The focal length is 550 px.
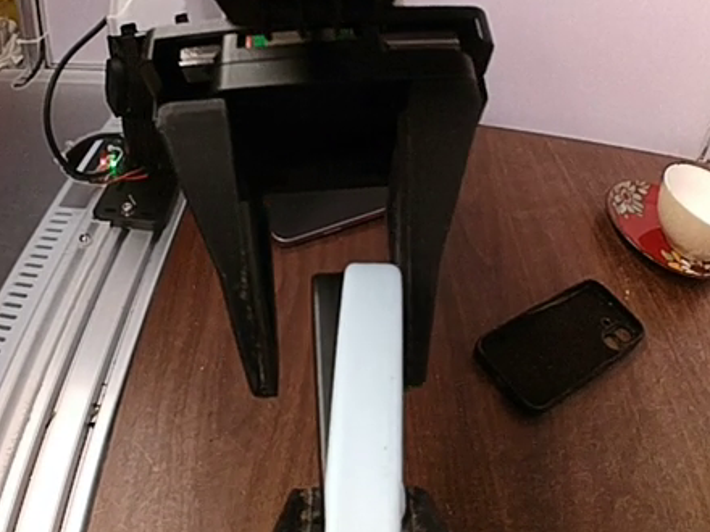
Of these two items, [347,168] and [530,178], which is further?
[530,178]

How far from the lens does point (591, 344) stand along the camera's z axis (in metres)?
0.412

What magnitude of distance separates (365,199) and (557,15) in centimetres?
35.8

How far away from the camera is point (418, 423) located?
1.162 ft

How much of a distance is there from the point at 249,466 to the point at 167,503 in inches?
2.21

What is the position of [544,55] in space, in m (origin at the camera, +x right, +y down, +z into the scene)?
(0.245, -0.268, 0.638)

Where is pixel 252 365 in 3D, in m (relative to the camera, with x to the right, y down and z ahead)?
(-0.026, 0.025, 0.137)

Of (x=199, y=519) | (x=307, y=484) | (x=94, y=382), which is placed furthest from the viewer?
(x=94, y=382)

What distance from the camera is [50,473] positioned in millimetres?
289

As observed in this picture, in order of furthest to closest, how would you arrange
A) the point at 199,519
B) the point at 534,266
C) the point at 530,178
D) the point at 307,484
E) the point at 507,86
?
the point at 507,86 → the point at 530,178 → the point at 534,266 → the point at 307,484 → the point at 199,519

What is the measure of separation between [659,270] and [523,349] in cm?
20.8

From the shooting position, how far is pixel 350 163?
17.6 cm

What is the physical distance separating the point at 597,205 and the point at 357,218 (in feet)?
0.912

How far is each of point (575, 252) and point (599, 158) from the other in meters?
0.209

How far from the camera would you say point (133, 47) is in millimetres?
390

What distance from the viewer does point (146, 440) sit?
12.53 inches

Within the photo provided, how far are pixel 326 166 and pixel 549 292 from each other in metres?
0.337

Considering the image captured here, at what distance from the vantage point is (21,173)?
18.90 inches

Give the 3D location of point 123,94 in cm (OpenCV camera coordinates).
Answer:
(-19.6, -14.2, 41.7)

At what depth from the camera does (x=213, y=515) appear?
292mm

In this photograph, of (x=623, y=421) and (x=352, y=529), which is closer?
(x=352, y=529)

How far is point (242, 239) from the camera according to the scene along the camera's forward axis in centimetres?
13.2

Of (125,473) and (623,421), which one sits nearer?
(125,473)
